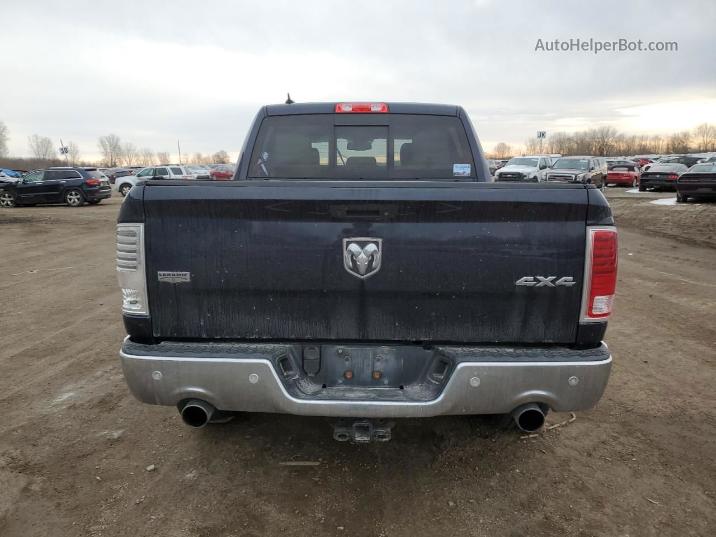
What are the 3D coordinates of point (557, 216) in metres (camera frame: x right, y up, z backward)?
(0.95, 0.25, -2.25)

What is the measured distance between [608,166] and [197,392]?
156ft

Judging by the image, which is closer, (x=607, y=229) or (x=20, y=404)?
(x=607, y=229)

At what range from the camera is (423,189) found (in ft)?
7.45

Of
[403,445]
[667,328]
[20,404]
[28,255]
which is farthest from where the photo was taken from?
[28,255]

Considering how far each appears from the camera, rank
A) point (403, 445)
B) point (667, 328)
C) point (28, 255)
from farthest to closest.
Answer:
point (28, 255) > point (667, 328) > point (403, 445)

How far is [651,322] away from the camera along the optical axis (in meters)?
5.69

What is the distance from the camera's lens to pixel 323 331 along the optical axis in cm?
243

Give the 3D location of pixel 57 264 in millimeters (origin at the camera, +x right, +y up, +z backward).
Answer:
(-6000, 84, -9438)

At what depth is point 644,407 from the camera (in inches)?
145

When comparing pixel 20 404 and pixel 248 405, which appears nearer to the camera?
pixel 248 405

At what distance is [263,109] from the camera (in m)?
3.94

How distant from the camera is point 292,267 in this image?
2.34 m

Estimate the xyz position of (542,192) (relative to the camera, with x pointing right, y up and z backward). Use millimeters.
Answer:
(878, 361, -2250)

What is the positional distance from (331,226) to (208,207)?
60cm

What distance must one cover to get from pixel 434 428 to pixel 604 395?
5.15ft

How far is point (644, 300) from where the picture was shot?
6648 mm

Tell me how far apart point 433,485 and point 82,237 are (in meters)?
13.4

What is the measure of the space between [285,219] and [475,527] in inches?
73.2

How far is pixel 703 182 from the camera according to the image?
57.2 feet

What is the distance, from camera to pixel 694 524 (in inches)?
97.0

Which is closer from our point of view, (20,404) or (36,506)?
(36,506)

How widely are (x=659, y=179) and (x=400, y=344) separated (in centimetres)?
2911
